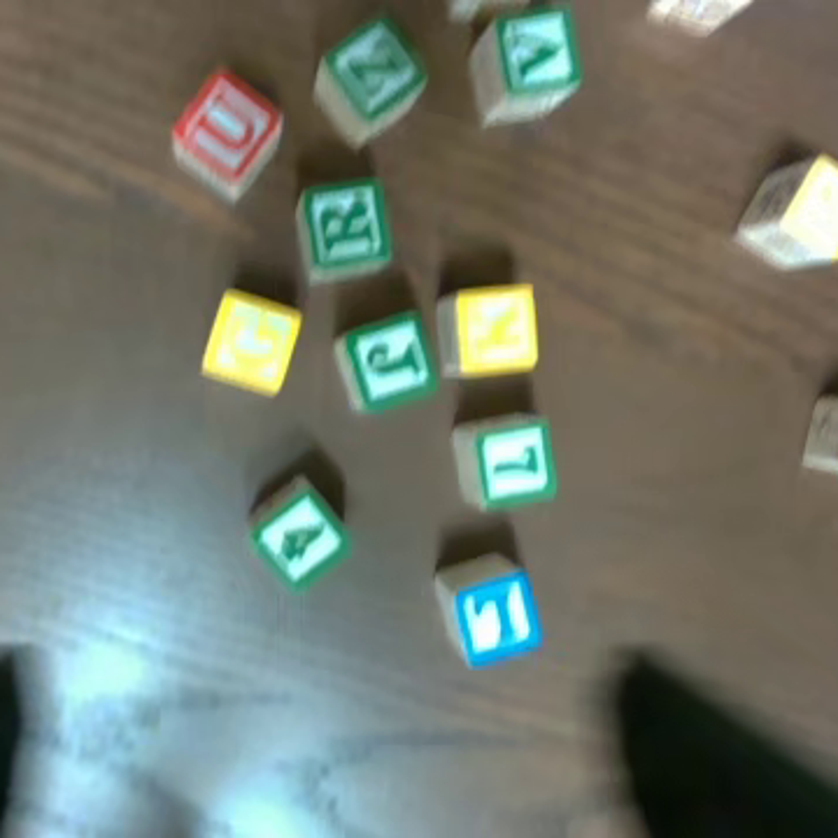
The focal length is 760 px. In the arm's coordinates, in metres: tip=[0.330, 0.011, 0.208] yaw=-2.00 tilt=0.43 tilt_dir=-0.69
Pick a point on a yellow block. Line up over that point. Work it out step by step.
Yellow block: pixel (492, 310)
Where the gripper would land: (249, 481)
Error right in the image ≈ 0.090 m
Error up in the image ≈ 0.068 m
Image right, in the arm's axes = (cos(yaw), sin(yaw)) = (cos(-2.00), sin(-2.00)) = (-0.416, -0.909)
Image up, in the arm's axes = (-sin(yaw), cos(yaw)) = (0.909, -0.416)
Move = error right × image right + error up × image up = 0.090 × (-0.416, -0.909) + 0.068 × (0.909, -0.416) = (0.024, -0.110) m
Goal = tip + move = (0.330, 0.011) + (0.024, -0.110) = (0.354, -0.099) m
Distance to move = √(0.024² + (-0.110)²) = 0.113 m
Lined up to begin with (within 0.02 m)? 0.113 ≥ 0.02, so no
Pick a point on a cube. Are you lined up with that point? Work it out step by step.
Cube: pixel (813, 199)
Where the gripper would land: (249, 481)
Error right in the image ≈ 0.221 m
Error up in the image ≈ 0.114 m
Image right, in the arm's axes = (cos(yaw), sin(yaw)) = (cos(-2.00), sin(-2.00)) = (-0.416, -0.909)
Image up, in the arm's axes = (-sin(yaw), cos(yaw)) = (0.909, -0.416)
Move = error right × image right + error up × image up = 0.221 × (-0.416, -0.909) + 0.114 × (0.909, -0.416) = (0.012, -0.248) m
Goal = tip + move = (0.330, 0.011) + (0.012, -0.248) = (0.342, -0.237) m
Distance to move = √(0.012² + (-0.248)²) = 0.248 m
Lined up (within 0.02 m)? 0.248 ≥ 0.02, so no
